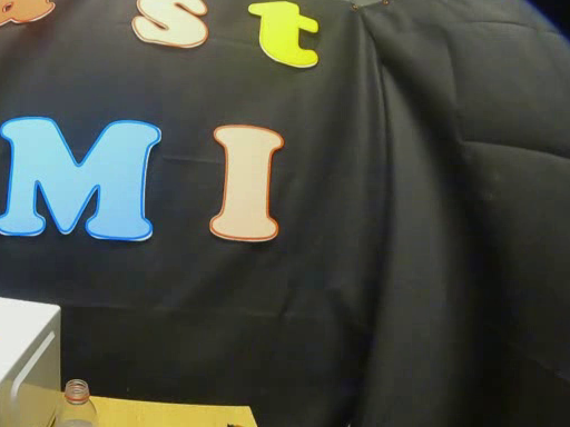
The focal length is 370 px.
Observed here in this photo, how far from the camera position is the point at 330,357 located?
0.847 m

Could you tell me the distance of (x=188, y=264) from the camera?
72.6 cm

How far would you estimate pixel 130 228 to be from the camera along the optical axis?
681 mm

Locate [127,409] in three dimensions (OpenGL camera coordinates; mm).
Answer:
(-277, -431, -540)

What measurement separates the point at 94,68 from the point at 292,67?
1.521 ft

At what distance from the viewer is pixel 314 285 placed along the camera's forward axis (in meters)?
0.836

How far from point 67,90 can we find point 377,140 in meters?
0.714

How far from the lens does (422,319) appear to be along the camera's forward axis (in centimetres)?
66.4

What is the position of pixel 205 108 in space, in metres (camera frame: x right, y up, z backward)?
(-0.153, 0.266, -0.753)

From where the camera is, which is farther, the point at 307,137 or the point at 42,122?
the point at 307,137

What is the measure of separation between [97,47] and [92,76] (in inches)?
3.62

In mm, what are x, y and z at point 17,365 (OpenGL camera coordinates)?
(-294, -193, -283)

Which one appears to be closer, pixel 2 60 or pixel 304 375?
pixel 2 60

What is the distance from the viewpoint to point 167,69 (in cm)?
72.3

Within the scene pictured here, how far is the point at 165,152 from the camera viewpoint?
28.11 inches

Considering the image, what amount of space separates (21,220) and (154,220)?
0.284 metres

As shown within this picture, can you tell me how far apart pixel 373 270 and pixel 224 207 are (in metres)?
0.378

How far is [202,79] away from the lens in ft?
2.472

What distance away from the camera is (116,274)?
2.177ft

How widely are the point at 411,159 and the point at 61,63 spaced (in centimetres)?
78.9
